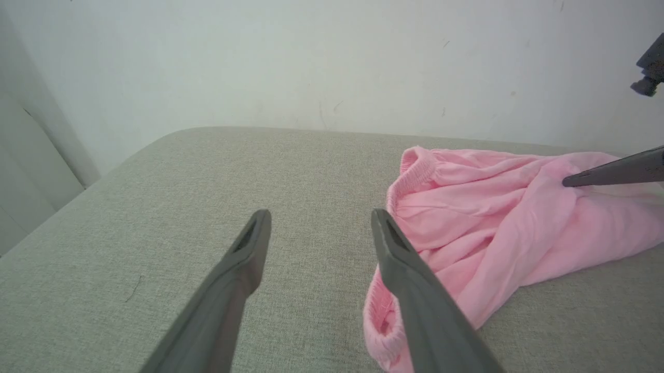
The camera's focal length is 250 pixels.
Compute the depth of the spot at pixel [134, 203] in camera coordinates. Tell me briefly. I'd say 27.9 centimeters.
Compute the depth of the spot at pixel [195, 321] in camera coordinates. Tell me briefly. I'd say 6.2 centimeters.
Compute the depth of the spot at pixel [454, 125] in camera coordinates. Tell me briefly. I'd say 55.2 centimeters.
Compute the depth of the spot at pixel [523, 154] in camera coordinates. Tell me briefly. I'd say 35.4 centimeters.
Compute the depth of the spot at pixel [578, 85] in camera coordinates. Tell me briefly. I'd say 46.2 centimeters.
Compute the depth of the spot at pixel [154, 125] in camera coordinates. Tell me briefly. I'd say 66.8 centimeters.
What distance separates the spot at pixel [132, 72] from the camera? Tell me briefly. Estimated at 58.2 centimeters.
